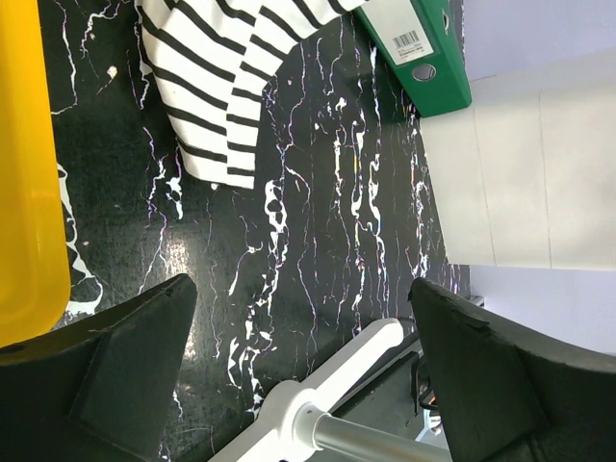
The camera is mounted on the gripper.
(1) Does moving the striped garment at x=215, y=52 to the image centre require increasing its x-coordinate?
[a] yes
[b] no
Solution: [a] yes
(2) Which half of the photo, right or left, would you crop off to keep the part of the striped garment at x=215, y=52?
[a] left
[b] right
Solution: [b] right
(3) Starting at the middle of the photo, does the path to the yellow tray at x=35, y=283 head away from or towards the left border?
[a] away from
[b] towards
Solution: [b] towards
